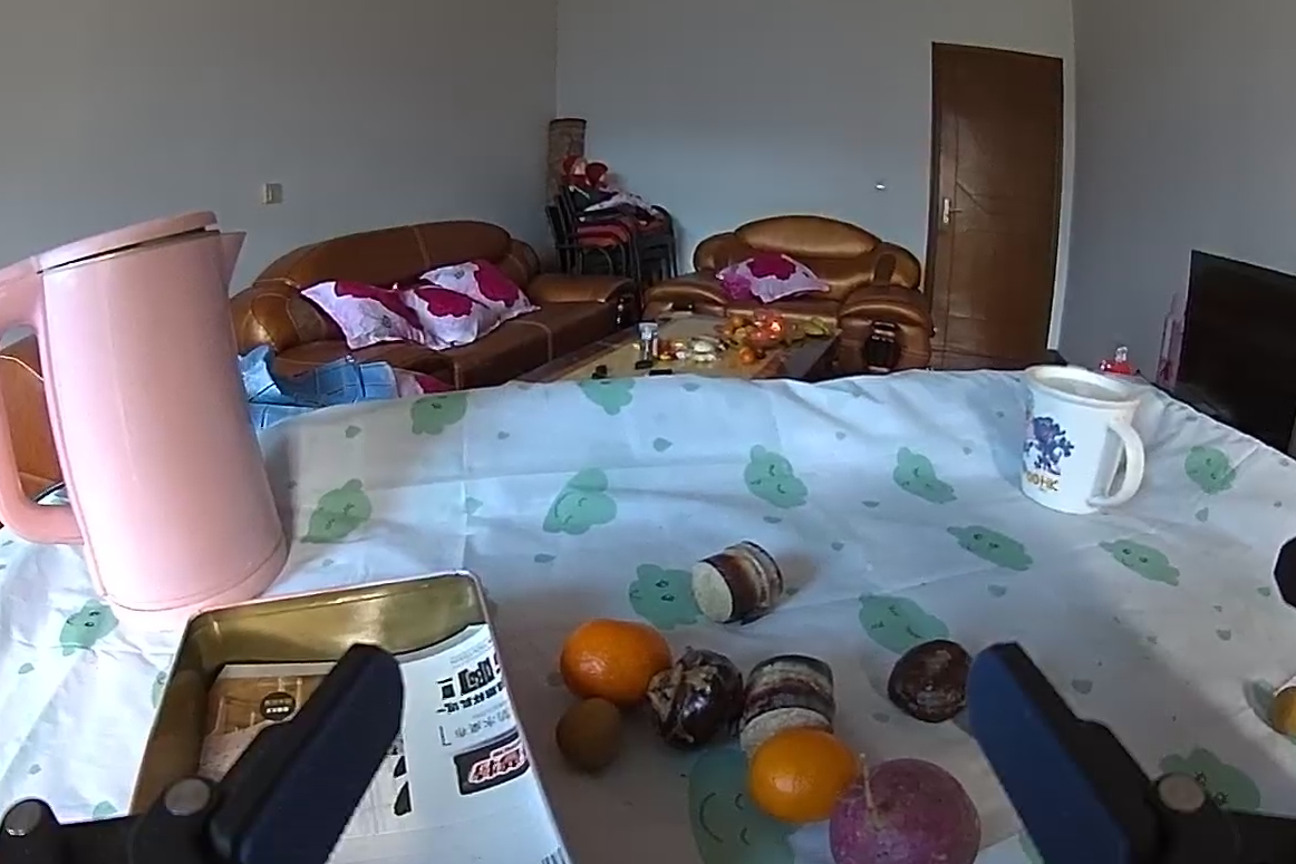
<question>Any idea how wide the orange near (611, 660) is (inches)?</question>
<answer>About 1.6 inches.</answer>
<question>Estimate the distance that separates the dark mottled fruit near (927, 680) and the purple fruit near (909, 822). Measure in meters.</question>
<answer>Estimated: 0.107 meters.</answer>
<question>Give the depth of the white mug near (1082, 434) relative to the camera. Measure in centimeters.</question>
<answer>It's 44.1 centimeters away.</answer>
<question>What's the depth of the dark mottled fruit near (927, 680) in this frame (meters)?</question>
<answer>That's 0.274 meters.</answer>
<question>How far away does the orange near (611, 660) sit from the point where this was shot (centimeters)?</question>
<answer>Roughly 27.0 centimeters.</answer>
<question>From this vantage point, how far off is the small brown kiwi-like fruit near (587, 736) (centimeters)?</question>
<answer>Its depth is about 24.9 centimeters.</answer>
